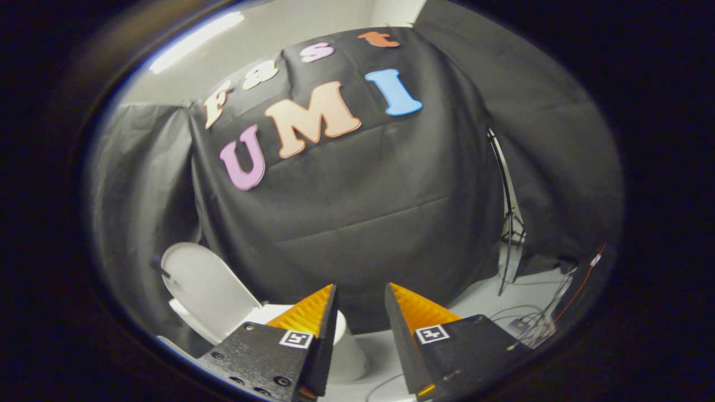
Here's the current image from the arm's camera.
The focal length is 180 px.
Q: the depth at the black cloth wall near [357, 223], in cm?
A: 65.9
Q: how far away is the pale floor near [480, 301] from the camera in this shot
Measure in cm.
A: 57.7
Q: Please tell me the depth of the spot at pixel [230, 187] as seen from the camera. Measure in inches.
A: 28.1
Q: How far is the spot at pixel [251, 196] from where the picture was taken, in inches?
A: 27.4
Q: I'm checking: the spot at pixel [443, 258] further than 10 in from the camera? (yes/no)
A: yes
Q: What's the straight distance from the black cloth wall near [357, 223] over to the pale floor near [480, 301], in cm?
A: 72.5
